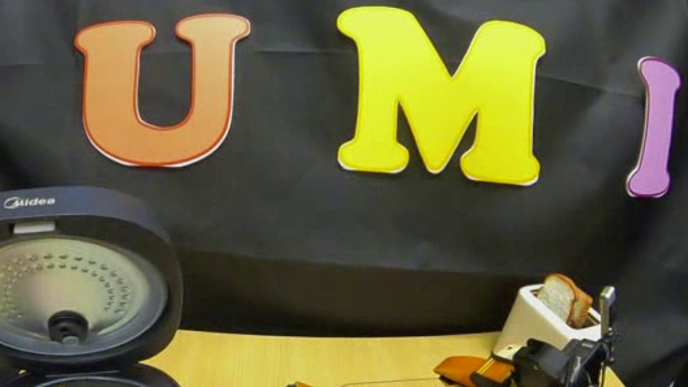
The spot at pixel <378, 25> has a depth from the camera of 23 in.
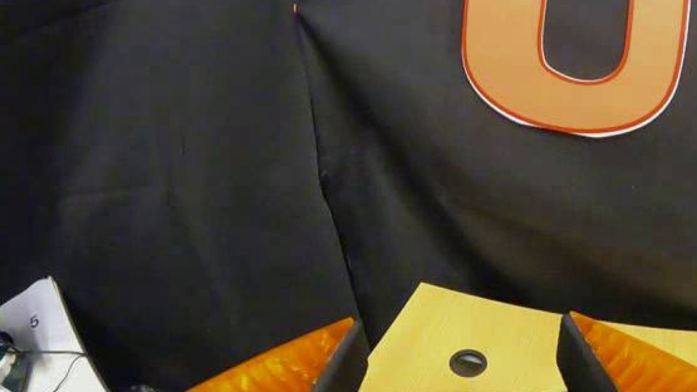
The spot at pixel <239, 273> has a depth from the camera of 29 in.
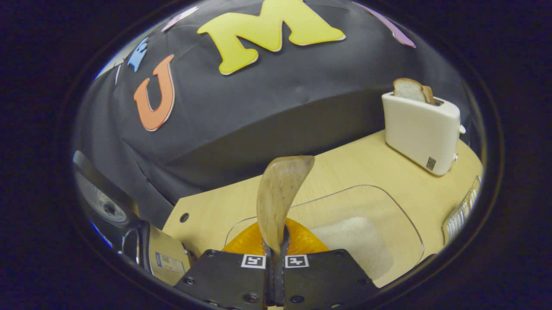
The spot at pixel <316, 96> has a depth from the camera of 13 in.
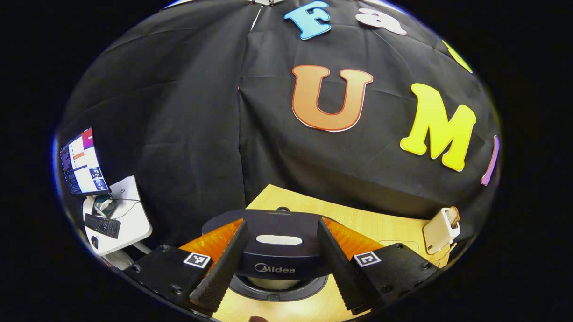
The dark rice cooker seen at <276, 260> has a depth from the camera of 4 in.
